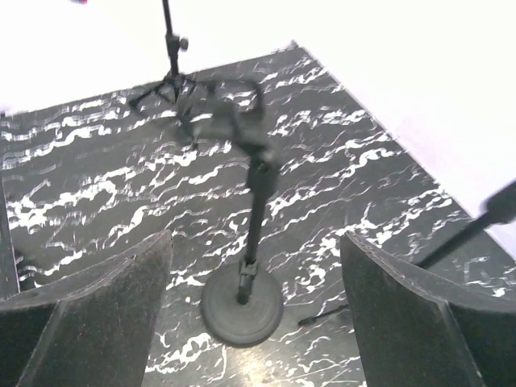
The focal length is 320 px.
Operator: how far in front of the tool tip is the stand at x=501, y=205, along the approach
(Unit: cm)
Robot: 5.1
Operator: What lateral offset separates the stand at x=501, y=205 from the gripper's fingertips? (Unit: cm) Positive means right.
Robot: +16.6
